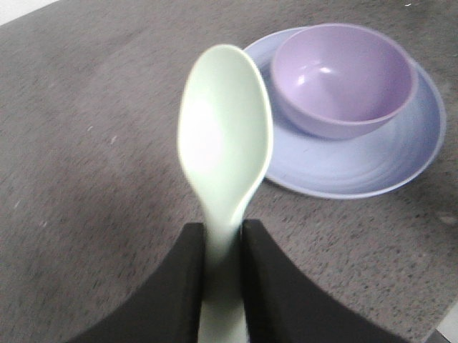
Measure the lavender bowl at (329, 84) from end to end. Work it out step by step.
Actual span ≈ 14.1 cm
Edges: (284, 113), (396, 43)
Apparent span = √((396 - 284)² + (113 - 43)²) = 132 px
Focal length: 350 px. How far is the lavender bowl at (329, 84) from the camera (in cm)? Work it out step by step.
Depth = focal length × actual span / apparent span = 350 × 14.1 / 132 = 37.4 cm
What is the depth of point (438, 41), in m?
0.442
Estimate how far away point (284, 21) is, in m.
0.474
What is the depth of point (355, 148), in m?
0.348
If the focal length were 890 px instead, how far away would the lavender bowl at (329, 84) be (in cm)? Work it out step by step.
Depth = focal length × actual span / apparent span = 890 × 14.1 / 132 = 95.1 cm
